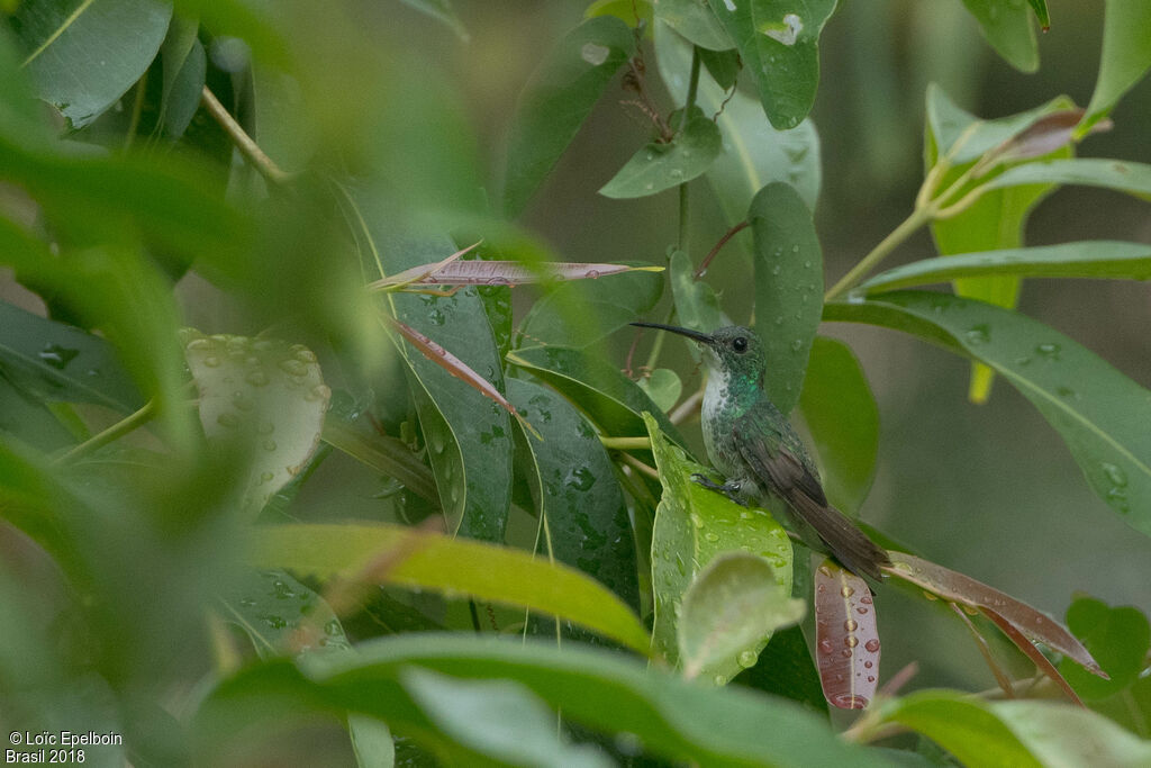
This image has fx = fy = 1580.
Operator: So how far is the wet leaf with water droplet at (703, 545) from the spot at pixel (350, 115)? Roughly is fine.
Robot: 6 inches
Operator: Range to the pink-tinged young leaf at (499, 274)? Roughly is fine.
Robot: 12 inches
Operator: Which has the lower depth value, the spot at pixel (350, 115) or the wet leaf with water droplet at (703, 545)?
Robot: The spot at pixel (350, 115)
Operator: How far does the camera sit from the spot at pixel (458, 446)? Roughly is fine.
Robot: 13 inches
